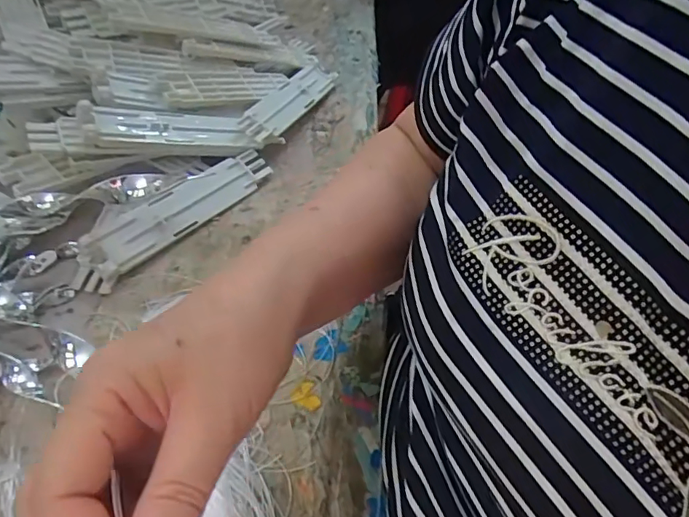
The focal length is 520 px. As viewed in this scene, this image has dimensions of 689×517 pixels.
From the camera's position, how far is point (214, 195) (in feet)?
1.503

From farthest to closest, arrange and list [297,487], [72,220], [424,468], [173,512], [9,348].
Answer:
[72,220] → [9,348] → [297,487] → [424,468] → [173,512]

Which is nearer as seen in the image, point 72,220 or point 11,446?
point 11,446

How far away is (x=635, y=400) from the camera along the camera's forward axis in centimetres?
17.2

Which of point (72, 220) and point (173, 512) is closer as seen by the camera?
point (173, 512)

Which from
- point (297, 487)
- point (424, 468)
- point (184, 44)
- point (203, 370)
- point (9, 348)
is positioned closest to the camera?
point (203, 370)

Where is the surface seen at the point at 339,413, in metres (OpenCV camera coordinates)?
(-0.004, 0.102, 0.340)

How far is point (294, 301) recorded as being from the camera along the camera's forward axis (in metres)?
0.218

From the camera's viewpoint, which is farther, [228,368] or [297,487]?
[297,487]

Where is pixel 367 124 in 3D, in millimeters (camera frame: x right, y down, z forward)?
(25, -147, 570)

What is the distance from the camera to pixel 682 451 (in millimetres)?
156

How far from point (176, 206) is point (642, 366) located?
367 mm

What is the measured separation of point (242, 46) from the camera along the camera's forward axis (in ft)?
1.844

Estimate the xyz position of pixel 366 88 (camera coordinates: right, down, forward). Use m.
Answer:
(0.026, -0.201, 0.612)

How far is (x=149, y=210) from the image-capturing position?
42.5 cm

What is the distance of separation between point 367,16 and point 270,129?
13.78 inches

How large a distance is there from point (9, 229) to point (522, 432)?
1.268 ft

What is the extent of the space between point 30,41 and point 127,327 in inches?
11.36

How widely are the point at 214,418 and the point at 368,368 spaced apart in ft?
0.657

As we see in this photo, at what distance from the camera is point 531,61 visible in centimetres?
21.9

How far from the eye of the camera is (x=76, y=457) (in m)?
0.164

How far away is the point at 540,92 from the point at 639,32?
4.2 cm

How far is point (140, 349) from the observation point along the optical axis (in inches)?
7.26
